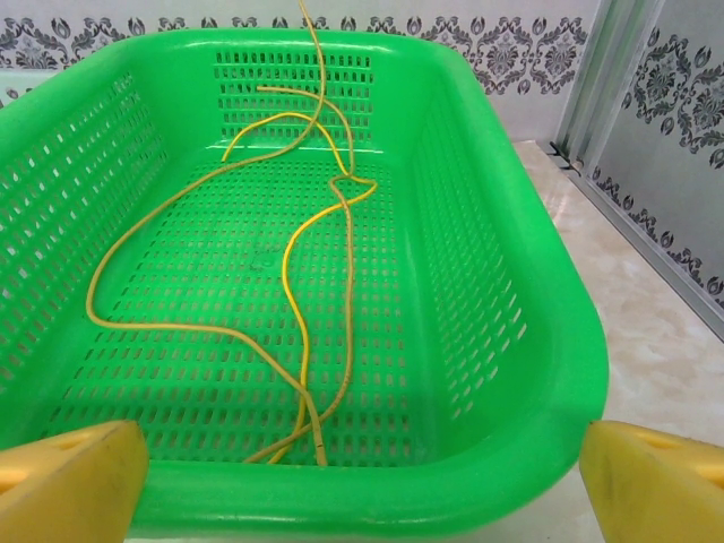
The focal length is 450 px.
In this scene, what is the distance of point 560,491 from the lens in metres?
0.191

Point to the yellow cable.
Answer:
(347, 283)

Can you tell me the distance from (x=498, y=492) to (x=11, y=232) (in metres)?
0.240

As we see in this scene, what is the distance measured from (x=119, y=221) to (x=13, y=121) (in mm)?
80

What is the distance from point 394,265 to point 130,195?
0.189 meters

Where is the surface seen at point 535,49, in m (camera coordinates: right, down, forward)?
(0.168, -0.220, 0.427)

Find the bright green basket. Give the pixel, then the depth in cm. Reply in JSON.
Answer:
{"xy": [510, 283], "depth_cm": 16.7}

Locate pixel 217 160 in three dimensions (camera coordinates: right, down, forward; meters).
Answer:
(-0.123, -0.099, 0.378)

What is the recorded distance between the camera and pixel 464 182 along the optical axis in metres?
0.231

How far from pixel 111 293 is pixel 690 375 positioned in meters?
0.331

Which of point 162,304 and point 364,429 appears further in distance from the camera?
point 162,304

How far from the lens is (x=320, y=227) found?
1.043 ft

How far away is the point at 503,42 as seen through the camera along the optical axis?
0.419 metres

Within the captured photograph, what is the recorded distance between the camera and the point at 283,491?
0.100 metres

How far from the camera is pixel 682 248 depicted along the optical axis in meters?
0.371

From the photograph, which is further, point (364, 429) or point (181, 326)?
point (181, 326)

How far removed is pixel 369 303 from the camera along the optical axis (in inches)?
10.37

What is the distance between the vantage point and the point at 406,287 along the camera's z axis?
27.1 cm

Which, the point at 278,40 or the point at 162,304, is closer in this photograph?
the point at 162,304
